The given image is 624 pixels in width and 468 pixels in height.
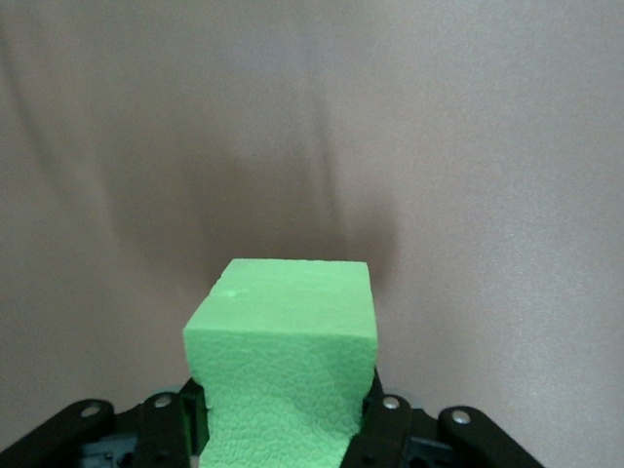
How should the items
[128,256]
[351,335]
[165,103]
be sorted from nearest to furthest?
[351,335] → [165,103] → [128,256]

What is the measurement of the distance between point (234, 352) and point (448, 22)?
0.510ft

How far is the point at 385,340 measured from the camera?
0.194m

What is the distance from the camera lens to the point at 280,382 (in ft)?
0.384

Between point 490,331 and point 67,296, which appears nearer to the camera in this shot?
point 490,331

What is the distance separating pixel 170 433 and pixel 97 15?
199 millimetres

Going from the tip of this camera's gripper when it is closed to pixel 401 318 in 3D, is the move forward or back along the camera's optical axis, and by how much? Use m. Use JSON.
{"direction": "forward", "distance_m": 0.026}

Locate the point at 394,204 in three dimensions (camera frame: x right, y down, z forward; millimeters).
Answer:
(37, -16, 179)

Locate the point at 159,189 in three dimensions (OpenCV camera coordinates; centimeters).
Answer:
(-8.3, -2.6, 20.2)

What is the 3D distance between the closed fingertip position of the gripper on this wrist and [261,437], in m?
0.043

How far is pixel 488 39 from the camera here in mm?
156

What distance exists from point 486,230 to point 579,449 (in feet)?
0.403

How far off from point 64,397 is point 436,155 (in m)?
0.275

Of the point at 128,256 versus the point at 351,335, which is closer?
the point at 351,335

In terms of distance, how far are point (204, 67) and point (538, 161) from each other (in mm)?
160

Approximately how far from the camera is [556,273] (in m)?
0.170

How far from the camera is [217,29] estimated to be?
17.7 cm

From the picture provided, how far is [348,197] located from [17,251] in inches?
8.14

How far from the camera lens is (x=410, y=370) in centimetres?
19.6

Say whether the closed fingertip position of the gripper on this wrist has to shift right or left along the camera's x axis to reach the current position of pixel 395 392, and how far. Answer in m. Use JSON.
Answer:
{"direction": "right", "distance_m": 0.053}

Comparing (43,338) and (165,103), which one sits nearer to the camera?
(165,103)

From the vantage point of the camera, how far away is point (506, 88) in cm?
15.9

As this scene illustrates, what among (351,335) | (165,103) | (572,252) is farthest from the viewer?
(165,103)

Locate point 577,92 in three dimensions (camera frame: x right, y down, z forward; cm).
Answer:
(10.8, -6.0, 15.4)

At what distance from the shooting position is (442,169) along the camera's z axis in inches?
6.73

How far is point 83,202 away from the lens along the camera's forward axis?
213 mm

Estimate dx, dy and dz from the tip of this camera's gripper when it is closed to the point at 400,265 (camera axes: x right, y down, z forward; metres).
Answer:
(0.052, -0.049, 0.020)
